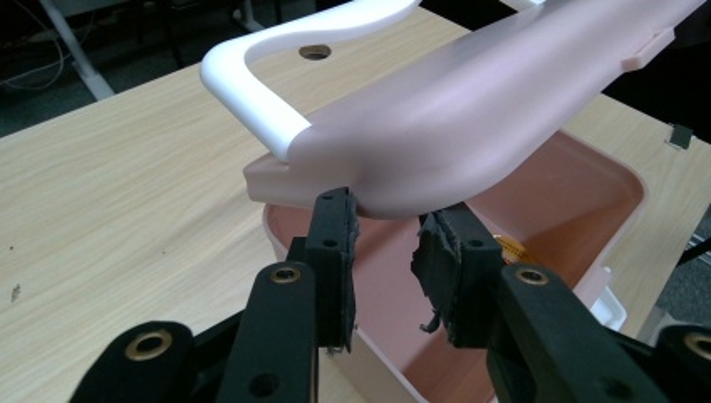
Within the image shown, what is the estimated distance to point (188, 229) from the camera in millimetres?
349

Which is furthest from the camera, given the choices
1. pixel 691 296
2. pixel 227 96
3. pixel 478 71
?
pixel 691 296

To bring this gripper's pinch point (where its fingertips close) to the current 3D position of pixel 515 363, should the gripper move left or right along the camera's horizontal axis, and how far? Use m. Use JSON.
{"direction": "right", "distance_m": 0.021}

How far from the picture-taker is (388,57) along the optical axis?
554mm

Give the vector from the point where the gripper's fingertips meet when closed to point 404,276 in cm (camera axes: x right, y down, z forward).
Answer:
(3.5, 5.9, 21.2)

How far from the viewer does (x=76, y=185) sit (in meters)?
0.376

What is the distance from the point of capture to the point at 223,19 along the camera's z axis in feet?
6.069

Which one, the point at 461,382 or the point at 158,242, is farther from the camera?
the point at 158,242

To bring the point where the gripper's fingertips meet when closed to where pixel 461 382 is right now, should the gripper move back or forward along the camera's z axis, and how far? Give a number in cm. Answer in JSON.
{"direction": "forward", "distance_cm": 15.2}

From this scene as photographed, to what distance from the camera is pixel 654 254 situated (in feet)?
1.158

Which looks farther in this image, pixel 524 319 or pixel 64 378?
pixel 64 378

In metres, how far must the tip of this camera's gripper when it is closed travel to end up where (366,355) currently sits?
0.099

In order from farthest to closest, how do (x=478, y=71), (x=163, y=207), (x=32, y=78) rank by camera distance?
(x=32, y=78)
(x=163, y=207)
(x=478, y=71)

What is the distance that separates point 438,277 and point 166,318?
11.32 inches

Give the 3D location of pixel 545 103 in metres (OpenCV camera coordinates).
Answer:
(0.049, -0.026, 0.094)

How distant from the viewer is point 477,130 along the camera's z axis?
0.081 m

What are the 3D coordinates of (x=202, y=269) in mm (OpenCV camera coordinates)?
(-137, 60, 324)

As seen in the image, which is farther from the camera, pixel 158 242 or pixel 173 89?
pixel 173 89

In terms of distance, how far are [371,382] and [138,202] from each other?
29.5 cm

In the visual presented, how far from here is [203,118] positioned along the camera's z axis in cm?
45.0

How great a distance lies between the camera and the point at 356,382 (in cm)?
25.9

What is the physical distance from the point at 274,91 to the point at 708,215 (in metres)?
1.458

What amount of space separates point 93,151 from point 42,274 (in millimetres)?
153

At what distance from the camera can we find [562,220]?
302 mm

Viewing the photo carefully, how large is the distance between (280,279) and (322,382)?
237 mm

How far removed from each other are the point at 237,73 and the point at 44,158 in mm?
380

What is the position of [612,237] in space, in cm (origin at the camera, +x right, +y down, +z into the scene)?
(14.8, 2.1, 20.8)
